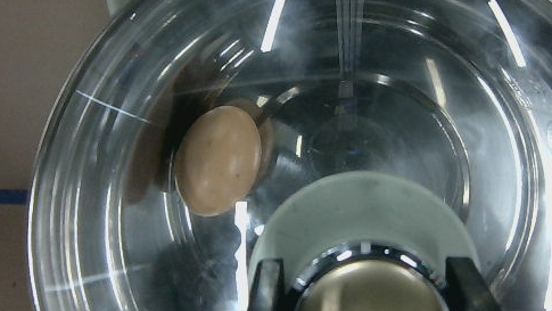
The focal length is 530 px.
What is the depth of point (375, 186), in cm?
16.4
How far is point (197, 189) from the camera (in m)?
0.261
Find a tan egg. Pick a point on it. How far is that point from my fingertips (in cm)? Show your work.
Where the fingertips would meet: at (364, 291), depth ≈ 16.0 cm
Tan egg: at (220, 153), depth ≈ 26.4 cm
Forward = object depth - fingertip depth = 26.4 - 16.0 = 10.4 cm
Right of the fingertips ≈ -6.5 cm
Down from the fingertips ≈ -3.0 cm
Straight-line distance = √(forward² + right² + down²) = √(10.4² + (-6.5)² + (-3.0)²) = 12.6 cm
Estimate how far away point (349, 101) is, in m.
0.285
